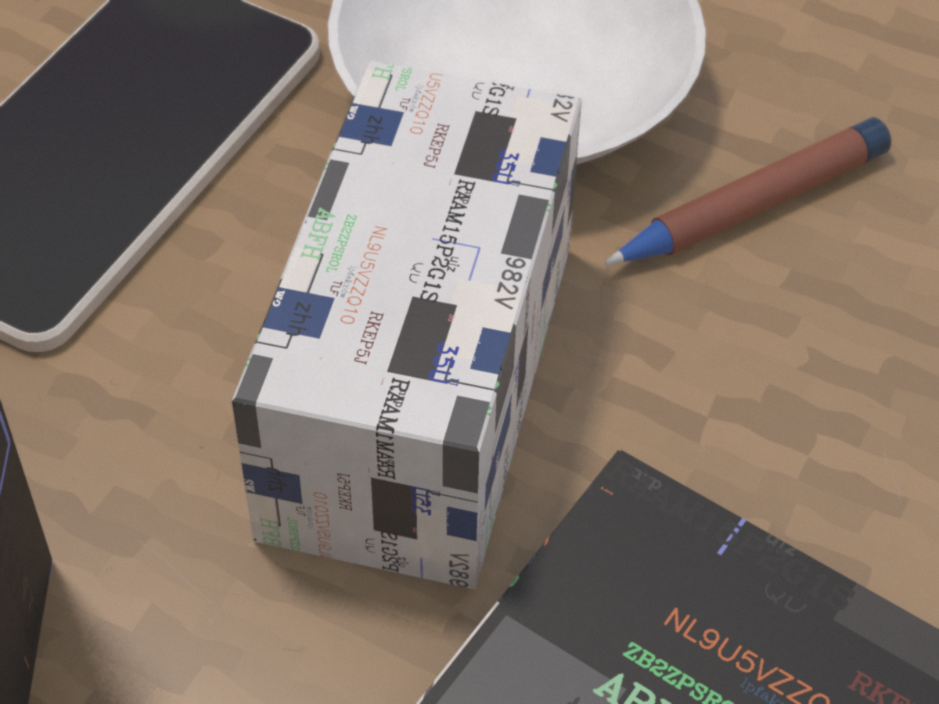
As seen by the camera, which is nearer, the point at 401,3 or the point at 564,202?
the point at 564,202

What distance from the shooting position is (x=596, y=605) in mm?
477

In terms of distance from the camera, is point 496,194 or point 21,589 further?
point 496,194

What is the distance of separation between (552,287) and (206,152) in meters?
0.126

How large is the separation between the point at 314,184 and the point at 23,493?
16.5 centimetres

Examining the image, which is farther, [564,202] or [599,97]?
[599,97]

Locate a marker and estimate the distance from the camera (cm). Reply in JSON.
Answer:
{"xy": [758, 191], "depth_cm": 57.4}

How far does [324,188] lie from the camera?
1.629ft

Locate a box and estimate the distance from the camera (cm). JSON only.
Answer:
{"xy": [410, 325], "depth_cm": 46.8}

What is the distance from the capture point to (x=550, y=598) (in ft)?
1.569

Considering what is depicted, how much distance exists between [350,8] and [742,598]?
0.245m

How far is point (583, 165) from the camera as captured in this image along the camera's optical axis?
1.955 feet

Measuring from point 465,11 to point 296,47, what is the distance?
6.1cm

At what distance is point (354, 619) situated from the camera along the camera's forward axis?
49.2 centimetres

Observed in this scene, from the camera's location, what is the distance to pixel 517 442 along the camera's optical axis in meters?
0.528

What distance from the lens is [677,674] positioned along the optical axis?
465mm

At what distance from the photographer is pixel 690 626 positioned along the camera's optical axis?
47.3 cm

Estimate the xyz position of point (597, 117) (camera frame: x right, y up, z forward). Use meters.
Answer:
(0.042, 0.078, 0.604)

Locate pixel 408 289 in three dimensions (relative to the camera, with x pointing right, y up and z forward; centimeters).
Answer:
(-1.6, 1.6, 47.5)
